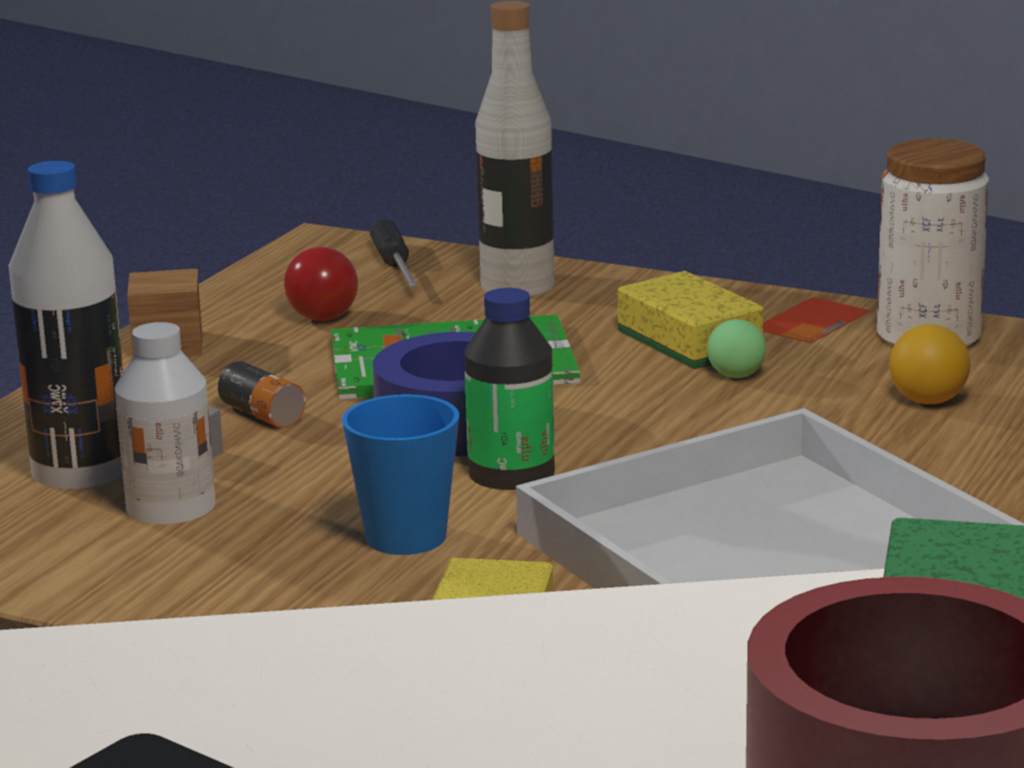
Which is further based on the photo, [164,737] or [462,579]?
[462,579]

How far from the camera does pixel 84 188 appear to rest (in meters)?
5.111

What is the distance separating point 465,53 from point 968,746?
195.14 inches

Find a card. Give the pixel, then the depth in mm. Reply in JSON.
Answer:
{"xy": [812, 319], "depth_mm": 1890}

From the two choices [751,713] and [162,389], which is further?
[162,389]

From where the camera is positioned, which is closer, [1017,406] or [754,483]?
[754,483]

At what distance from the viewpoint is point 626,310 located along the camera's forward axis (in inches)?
73.30

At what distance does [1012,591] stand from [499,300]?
0.836m

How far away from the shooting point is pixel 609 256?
4.621 m

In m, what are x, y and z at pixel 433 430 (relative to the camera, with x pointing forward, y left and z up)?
(1.547, 0.050, -0.030)

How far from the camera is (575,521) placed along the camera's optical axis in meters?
1.485

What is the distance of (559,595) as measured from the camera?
0.848 metres

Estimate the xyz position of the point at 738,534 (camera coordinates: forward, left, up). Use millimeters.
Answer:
(1533, -143, -95)

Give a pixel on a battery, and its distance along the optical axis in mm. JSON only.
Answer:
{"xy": [261, 394], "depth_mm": 1710}

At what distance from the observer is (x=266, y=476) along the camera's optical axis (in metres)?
1.642

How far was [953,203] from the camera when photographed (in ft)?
5.805

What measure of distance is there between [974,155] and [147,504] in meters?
0.658

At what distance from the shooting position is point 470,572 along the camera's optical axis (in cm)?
144.3

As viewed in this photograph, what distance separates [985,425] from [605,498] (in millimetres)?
299
